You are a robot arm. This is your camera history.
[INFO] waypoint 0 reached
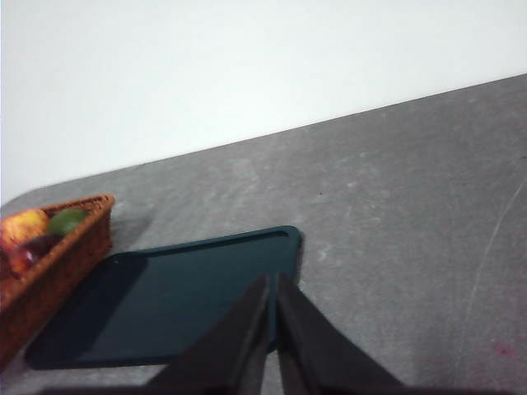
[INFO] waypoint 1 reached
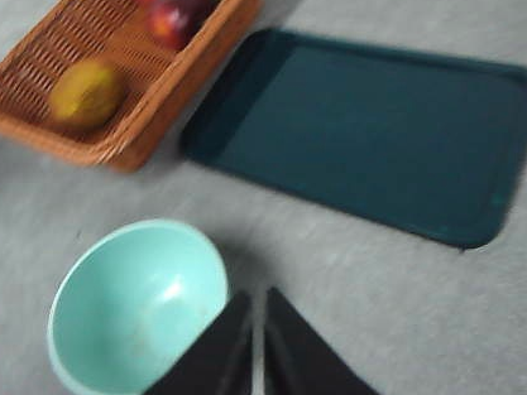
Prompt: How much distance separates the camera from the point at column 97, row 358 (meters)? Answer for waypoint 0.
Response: Relative to the camera, the point at column 97, row 358 sits at a depth of 0.326 metres.

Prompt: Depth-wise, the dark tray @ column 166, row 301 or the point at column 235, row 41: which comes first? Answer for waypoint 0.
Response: Checking the dark tray @ column 166, row 301 against the point at column 235, row 41, the one with less depth is the dark tray @ column 166, row 301.

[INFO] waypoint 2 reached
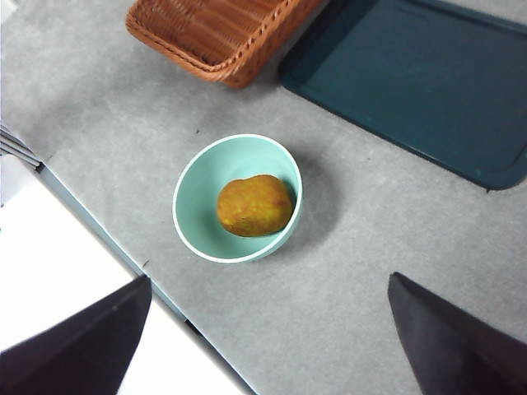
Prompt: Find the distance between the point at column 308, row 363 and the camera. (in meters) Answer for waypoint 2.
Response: The camera is separated from the point at column 308, row 363 by 0.308 metres.

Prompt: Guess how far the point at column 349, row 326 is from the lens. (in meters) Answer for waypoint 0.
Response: The distance between the lens and the point at column 349, row 326 is 0.282 metres.

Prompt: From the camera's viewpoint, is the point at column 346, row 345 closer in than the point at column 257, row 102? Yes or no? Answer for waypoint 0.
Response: Yes

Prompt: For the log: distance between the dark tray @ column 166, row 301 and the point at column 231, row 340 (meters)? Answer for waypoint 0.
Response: The real-world distance between the dark tray @ column 166, row 301 and the point at column 231, row 340 is approximately 0.315 metres.

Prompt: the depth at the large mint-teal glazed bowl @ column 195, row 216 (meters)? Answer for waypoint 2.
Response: The distance from the camera to the large mint-teal glazed bowl @ column 195, row 216 comes out to 0.352 metres.

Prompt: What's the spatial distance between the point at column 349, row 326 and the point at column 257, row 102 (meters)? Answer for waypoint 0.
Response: Measured in 3D, the distance from the point at column 349, row 326 to the point at column 257, row 102 is 0.526 metres.

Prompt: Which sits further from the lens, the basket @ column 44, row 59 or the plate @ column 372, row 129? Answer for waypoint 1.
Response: Between the plate @ column 372, row 129 and the basket @ column 44, row 59, the more distant from the lens is the basket.

